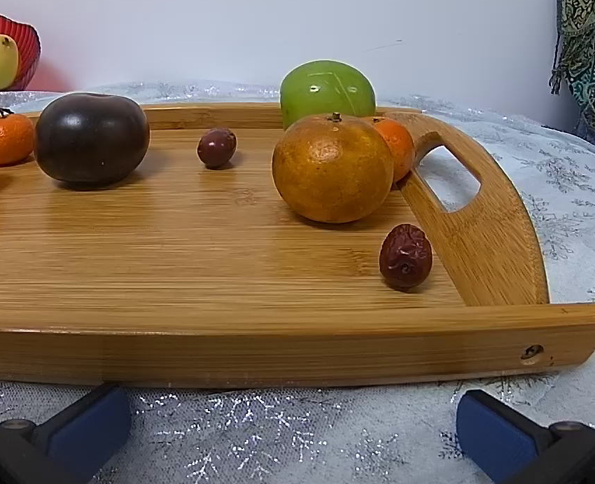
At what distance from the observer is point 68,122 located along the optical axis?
0.249 meters

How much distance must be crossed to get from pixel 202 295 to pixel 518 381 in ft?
0.378

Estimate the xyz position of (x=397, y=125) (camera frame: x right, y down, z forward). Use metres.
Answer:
(0.053, -0.062, 0.269)

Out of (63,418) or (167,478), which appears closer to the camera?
(63,418)

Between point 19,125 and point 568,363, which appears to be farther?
point 19,125

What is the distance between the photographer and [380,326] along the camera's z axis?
145mm

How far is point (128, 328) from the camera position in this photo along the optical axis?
13.9 cm

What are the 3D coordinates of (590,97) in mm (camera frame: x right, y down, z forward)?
(347, -176, 534)

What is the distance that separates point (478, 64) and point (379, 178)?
566 millimetres

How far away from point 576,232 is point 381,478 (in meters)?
0.202

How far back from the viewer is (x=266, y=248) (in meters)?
0.217

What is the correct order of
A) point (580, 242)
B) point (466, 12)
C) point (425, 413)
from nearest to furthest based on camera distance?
point (425, 413), point (580, 242), point (466, 12)

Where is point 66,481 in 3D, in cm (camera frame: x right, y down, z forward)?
(-3.4, 3.5, 6.6)

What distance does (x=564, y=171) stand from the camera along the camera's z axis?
14.77 inches

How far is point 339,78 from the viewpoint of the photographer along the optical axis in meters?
0.289

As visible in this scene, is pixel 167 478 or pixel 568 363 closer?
pixel 167 478

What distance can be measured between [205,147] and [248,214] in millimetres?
65

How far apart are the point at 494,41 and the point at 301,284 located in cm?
62.9

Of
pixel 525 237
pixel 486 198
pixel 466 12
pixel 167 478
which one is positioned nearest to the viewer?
pixel 167 478

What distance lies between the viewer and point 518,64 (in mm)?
683

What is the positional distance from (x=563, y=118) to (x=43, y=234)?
29.52 inches

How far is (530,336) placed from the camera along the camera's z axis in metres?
0.150

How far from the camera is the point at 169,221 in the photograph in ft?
0.775
